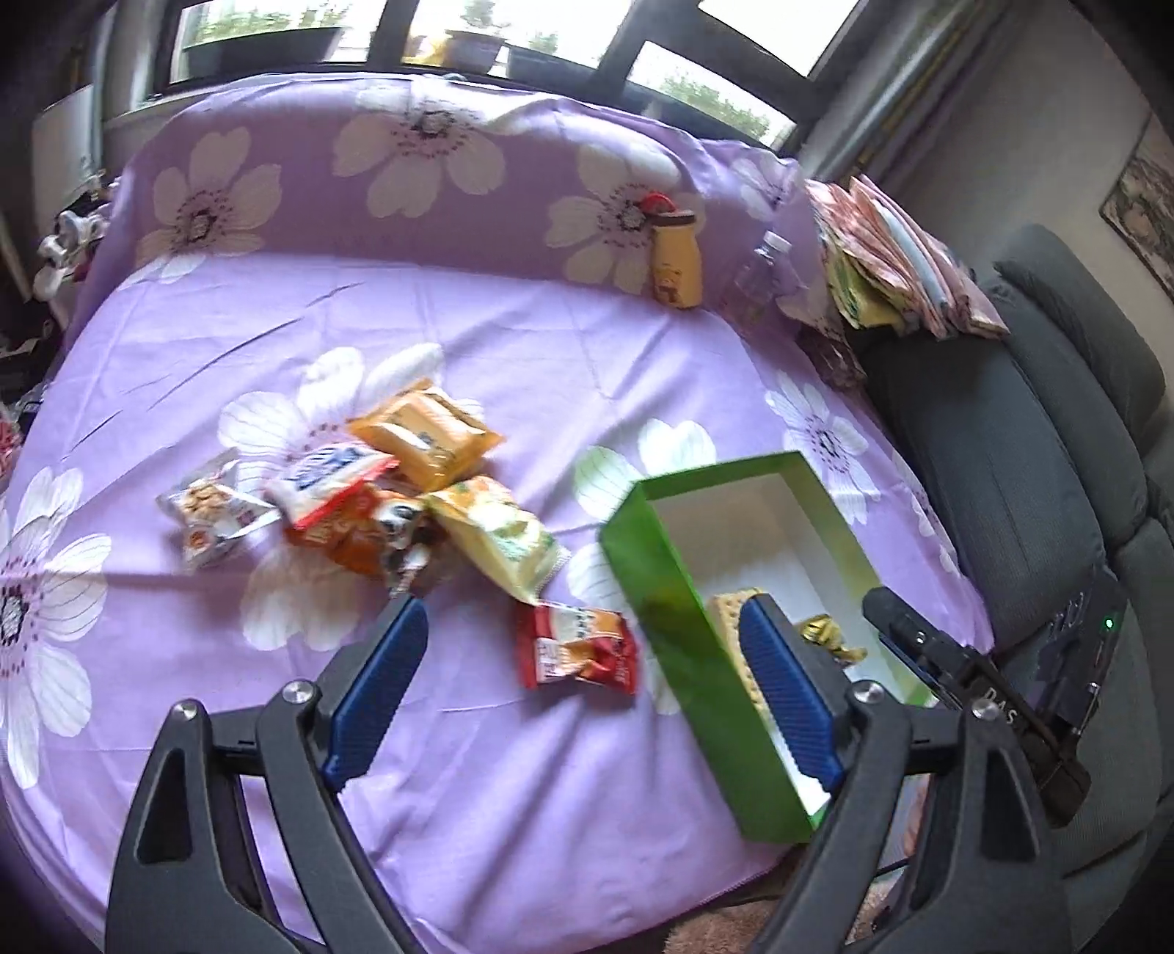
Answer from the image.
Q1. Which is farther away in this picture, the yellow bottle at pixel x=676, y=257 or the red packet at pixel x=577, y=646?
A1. yellow bottle

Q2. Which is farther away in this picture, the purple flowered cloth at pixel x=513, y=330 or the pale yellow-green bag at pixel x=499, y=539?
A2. purple flowered cloth

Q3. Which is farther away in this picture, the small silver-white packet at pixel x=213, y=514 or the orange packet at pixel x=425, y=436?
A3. orange packet

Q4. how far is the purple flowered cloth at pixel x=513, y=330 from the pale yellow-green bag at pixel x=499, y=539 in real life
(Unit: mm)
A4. 246

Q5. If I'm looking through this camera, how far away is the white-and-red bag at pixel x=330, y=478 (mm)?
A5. 231

